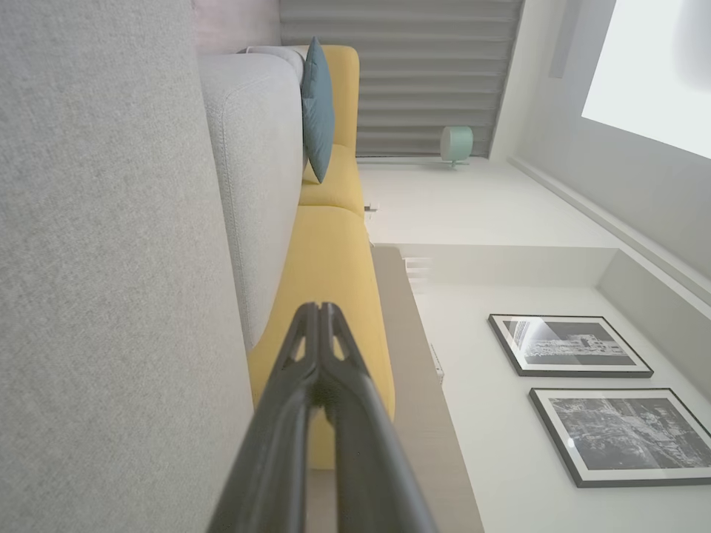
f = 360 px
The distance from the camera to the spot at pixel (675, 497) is 4.0 feet.
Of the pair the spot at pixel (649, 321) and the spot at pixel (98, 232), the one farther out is the spot at pixel (649, 321).
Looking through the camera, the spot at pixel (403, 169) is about 11.3 feet away.
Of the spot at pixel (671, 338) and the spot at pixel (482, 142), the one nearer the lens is the spot at pixel (671, 338).
